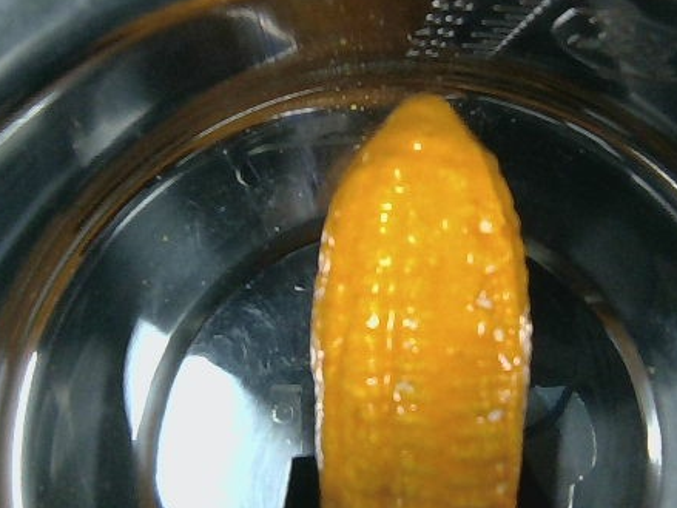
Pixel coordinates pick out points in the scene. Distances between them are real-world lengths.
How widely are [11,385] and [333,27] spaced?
0.337 ft

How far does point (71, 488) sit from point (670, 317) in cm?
15.1

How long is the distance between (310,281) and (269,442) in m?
0.043

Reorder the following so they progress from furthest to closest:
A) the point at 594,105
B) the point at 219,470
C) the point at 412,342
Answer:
the point at 219,470
the point at 594,105
the point at 412,342

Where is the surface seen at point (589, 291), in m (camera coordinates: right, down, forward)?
(0.066, 0.010, 0.184)

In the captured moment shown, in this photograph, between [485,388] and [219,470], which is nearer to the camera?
[485,388]

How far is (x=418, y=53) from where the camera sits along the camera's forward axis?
0.488 feet

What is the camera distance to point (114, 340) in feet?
0.564

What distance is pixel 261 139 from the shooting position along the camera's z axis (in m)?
0.166

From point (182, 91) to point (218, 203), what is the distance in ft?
0.126

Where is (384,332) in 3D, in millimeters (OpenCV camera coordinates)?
(8, 14, 127)

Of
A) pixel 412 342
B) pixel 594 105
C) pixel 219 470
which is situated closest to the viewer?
pixel 412 342

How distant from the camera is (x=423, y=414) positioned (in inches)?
4.92

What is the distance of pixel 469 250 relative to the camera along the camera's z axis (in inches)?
5.06

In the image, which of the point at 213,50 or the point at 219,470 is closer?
the point at 213,50

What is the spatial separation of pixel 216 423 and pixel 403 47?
0.104 meters

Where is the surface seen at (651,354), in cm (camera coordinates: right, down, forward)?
(8.1, 2.6, 18.2)

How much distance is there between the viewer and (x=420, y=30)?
137 mm

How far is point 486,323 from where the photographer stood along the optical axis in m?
0.128

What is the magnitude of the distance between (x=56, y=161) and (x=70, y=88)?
18 millimetres

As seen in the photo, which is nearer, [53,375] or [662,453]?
[53,375]

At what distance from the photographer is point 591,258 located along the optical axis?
0.180 meters

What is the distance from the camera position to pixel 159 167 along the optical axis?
0.519 feet
